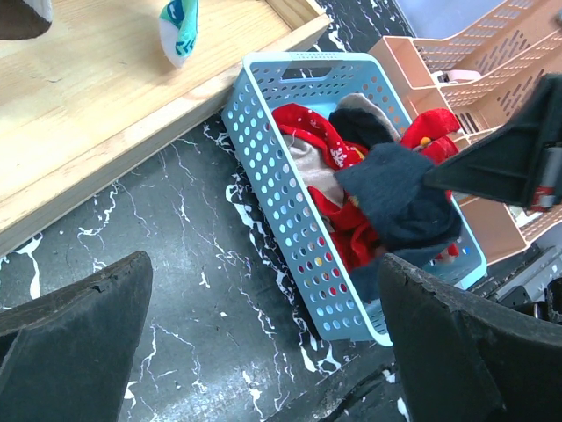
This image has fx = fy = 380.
distance camera to point column 251, row 215	396 millimeters
point column 31, row 152 distance from lens	300 millimeters
estimated depth of point column 390, row 400	403 millimeters
point column 201, row 45 depth beyond point column 49, row 255	157 millimeters
Distance (point column 49, row 255, point column 162, row 195)	107 millimeters
point column 2, row 401 camera depth	64 millimeters
distance from point column 2, row 401 to point column 31, row 152	294 millimeters
viewer distance to point column 162, row 195	353 millimeters
